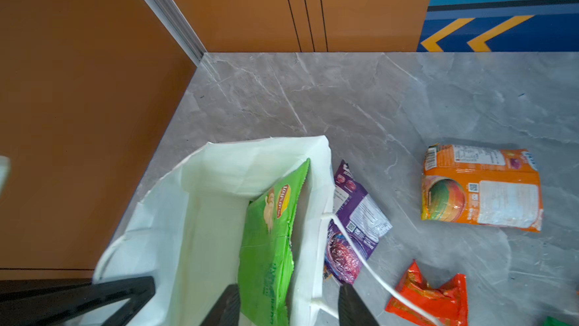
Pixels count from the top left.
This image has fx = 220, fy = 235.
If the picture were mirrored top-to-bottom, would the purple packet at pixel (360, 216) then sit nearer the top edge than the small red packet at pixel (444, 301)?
No.

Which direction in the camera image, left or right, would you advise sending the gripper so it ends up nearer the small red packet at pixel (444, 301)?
Right.

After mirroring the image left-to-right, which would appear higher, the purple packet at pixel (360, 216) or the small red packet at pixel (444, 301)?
The purple packet.

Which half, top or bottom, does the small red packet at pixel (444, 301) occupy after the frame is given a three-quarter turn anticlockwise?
Bottom.

